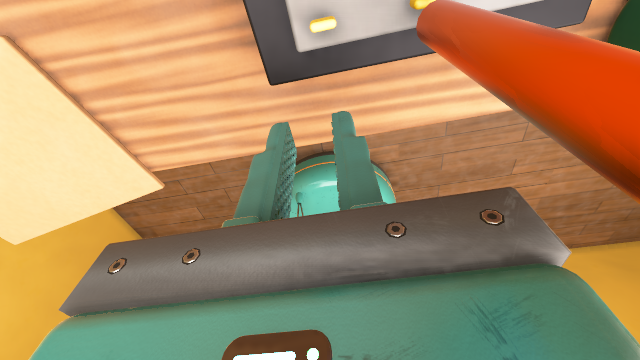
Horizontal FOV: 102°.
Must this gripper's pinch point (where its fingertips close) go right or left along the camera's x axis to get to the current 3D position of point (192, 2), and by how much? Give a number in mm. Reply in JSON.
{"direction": "left", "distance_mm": 74}

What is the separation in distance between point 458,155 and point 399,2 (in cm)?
115.5

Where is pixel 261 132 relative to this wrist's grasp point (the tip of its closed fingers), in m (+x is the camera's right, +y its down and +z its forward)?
(-0.045, -0.012, 0.066)

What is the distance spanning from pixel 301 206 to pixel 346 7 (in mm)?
863

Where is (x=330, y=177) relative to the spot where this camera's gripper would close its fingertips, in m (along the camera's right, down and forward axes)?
(0.043, 0.018, 0.825)

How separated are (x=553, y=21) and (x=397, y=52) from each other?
74 mm

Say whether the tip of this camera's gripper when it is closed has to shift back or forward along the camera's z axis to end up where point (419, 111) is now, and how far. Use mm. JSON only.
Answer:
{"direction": "forward", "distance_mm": 56}

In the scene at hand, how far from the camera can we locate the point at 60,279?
3.428 feet

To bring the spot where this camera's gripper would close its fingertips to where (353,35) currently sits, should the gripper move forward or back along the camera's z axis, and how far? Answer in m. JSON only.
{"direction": "back", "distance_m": 0.025}

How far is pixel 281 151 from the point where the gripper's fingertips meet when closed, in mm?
35

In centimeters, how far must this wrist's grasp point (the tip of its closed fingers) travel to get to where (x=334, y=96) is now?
6.1

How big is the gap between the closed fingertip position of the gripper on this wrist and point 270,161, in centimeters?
4.4

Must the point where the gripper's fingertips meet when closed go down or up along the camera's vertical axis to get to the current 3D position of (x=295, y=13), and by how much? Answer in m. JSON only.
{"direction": "up", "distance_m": 0.049}

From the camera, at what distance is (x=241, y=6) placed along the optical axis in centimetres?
16.1

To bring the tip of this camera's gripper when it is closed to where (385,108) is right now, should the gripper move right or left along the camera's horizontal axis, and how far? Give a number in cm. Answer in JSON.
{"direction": "right", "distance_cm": 5.5}

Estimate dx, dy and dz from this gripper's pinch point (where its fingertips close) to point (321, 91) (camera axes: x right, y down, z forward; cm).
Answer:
(0.5, -3.9, 4.5)

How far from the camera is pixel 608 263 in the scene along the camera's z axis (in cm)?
145.6

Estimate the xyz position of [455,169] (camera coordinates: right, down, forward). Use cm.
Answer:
(60.7, -4.7, 117.5)

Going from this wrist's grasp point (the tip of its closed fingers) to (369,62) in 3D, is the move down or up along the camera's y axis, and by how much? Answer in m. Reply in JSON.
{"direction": "up", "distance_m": 0.035}

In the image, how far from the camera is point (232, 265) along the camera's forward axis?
2.40 inches
